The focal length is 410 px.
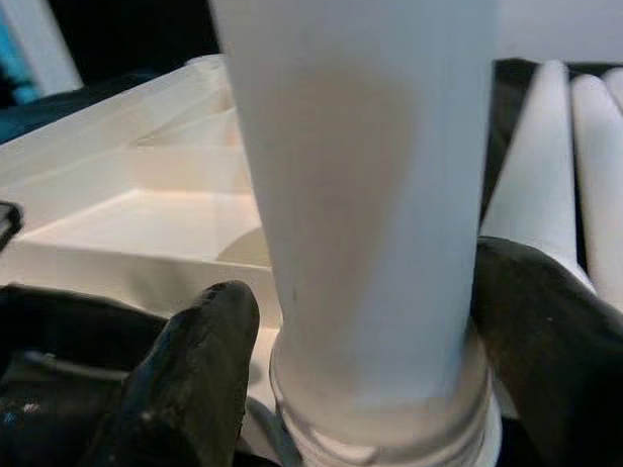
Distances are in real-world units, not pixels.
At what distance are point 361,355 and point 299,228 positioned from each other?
0.089 ft

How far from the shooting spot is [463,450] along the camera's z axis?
0.081 m

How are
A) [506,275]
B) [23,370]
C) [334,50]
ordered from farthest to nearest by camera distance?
[23,370] → [506,275] → [334,50]

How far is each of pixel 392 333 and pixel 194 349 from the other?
3.4 centimetres

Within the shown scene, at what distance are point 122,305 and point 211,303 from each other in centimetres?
5.3

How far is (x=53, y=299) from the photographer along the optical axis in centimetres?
11.1

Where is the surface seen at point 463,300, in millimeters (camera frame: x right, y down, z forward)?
(29, 13, 78)

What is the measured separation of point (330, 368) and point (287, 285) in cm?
1.8

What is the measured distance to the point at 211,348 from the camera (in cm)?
6.9

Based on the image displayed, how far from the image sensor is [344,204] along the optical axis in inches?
2.39

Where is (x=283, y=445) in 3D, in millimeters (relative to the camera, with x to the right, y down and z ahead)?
(-6, 49, 94)

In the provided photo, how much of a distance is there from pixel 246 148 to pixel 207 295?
1.30 inches

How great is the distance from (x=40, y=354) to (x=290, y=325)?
0.251 feet

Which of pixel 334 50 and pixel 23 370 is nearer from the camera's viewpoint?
pixel 334 50

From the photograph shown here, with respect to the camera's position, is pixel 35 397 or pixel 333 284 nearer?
pixel 333 284

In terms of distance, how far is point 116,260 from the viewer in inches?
6.67

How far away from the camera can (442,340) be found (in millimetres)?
77

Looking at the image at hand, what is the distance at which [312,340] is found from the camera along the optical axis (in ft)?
0.250

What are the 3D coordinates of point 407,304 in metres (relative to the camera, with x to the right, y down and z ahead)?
(0.017, 0.012, 0.070)

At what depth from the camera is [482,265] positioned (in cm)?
8.0

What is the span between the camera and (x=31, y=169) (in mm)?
259

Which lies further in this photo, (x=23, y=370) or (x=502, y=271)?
(x=23, y=370)

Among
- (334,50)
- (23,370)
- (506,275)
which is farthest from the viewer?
(23,370)
